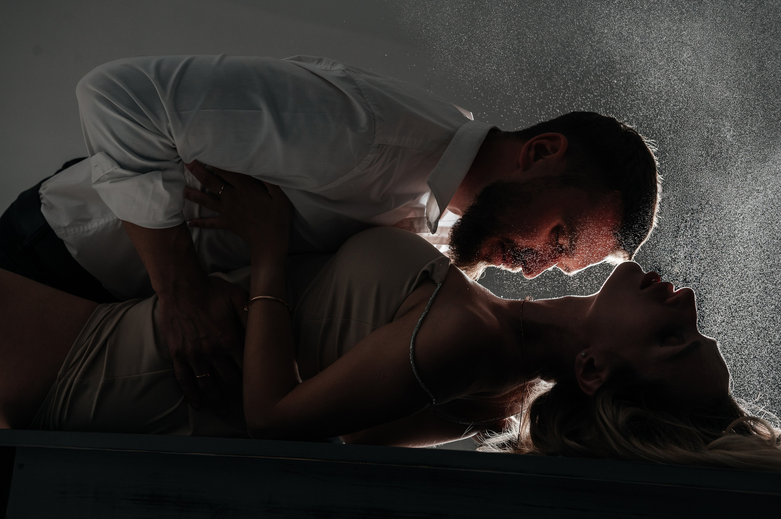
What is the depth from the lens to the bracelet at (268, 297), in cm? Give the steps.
Edges: (244, 308), (291, 308)
Physical size across the line of sight ≈ 5.8 cm
Size in pixels = 291 − 244 = 47 px
Focal length ≈ 1210 px
Depth = focal length × physical size ÷ size in pixels = 1210 × 5.8 ÷ 47 = 149.3 cm
